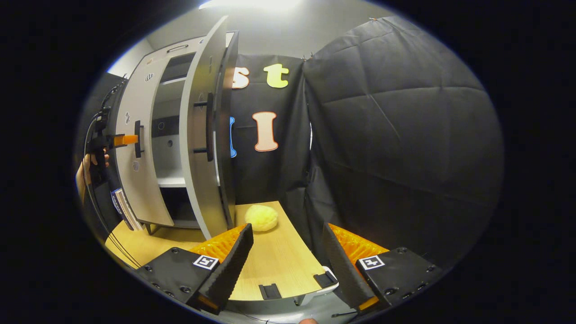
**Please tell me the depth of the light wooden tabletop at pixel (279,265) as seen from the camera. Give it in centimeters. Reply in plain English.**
The light wooden tabletop at pixel (279,265) sits 13.1 cm from the camera.

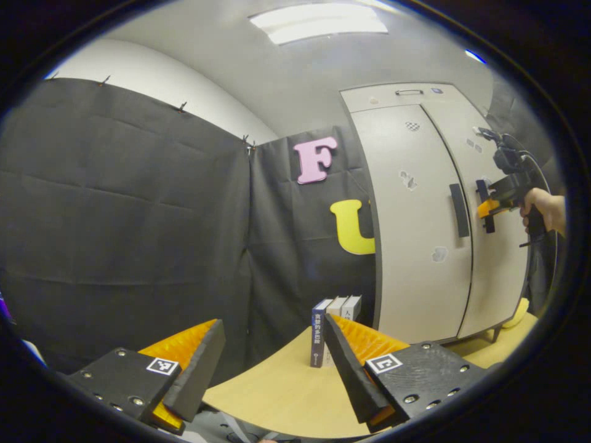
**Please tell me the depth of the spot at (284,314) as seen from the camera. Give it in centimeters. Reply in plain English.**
The spot at (284,314) sits 108.1 cm from the camera.

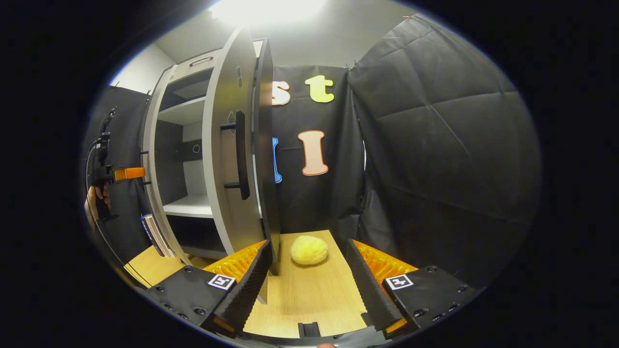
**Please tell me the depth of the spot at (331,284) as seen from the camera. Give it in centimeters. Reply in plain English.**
The spot at (331,284) sits 14.0 cm from the camera.

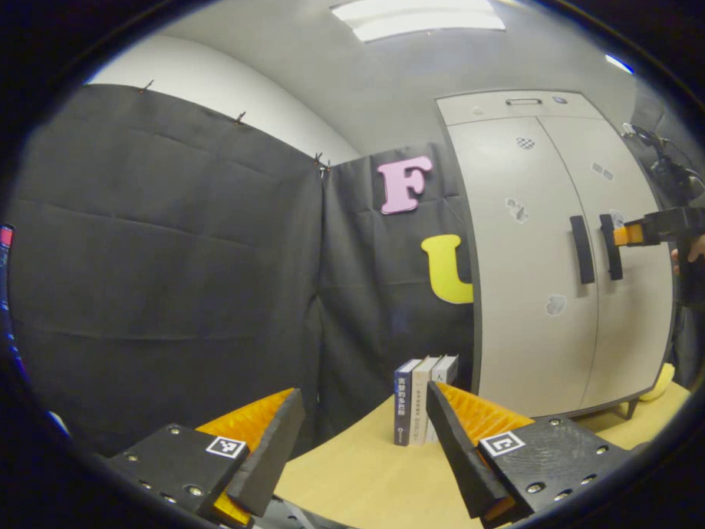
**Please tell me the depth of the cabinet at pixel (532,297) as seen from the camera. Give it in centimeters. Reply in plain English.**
The cabinet at pixel (532,297) sits 38.7 cm from the camera.

